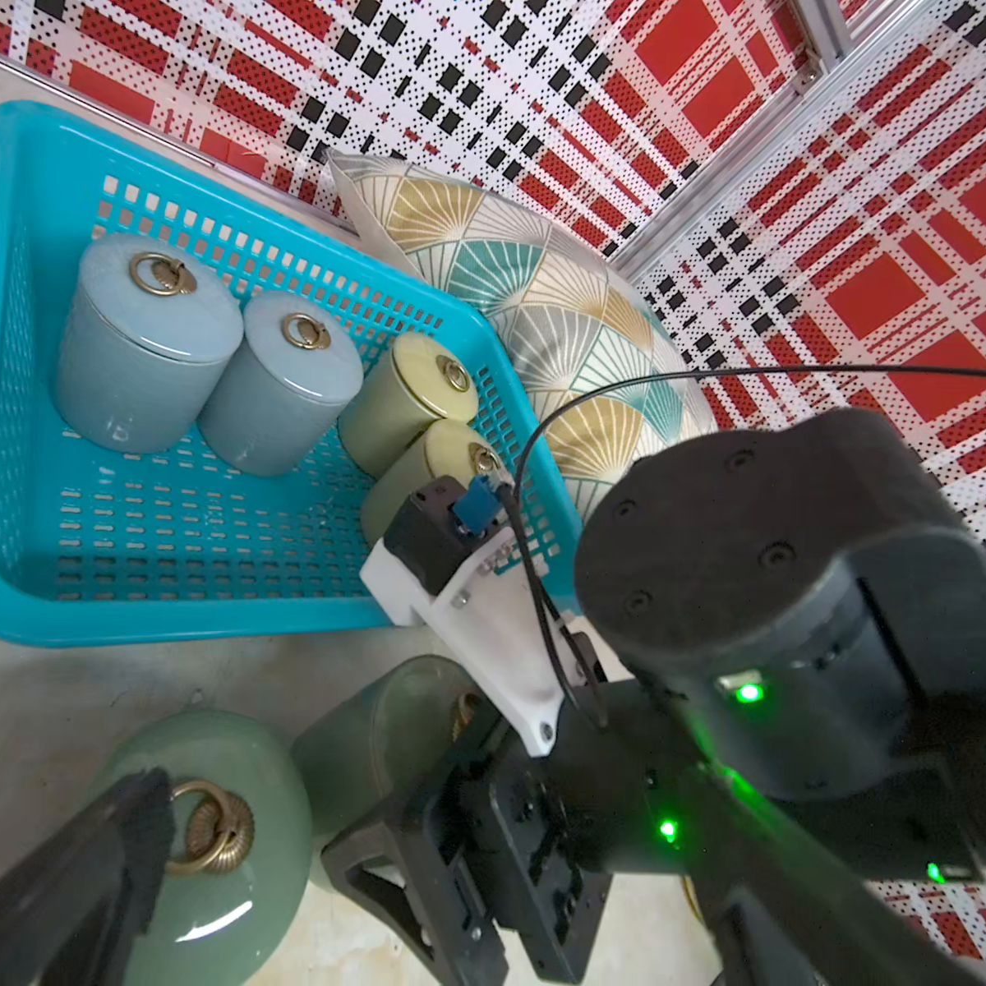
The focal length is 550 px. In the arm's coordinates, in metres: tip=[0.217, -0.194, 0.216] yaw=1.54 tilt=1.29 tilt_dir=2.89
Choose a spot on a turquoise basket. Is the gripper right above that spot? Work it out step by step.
Turquoise basket: at (83, 542)
Going straight down, the gripper lands at: (181, 897)
Offset right in the image ≈ -0.063 m
Offset up in the image ≈ 0.146 m
Image right, in the arm's axes = (cos(yaw), sin(yaw)) = (cos(1.54), sin(1.54)) = (0.031, 1.000)
Image up, in the arm's axes = (-sin(yaw), cos(yaw)) = (-1.000, 0.031)
Move = offset right * image right + offset up * image up = -0.063 * (0.031, 1.000) + 0.146 * (-1.000, 0.031) = (-0.148, -0.058) m
Goal = tip + move = (0.217, -0.194) + (-0.148, -0.058) = (0.069, -0.252) m
Distance to move = sqrt((-0.148)^2 + (-0.058)^2) = 0.159 m
Lined up (within 0.02 m)? 0.159 >= 0.02, so no
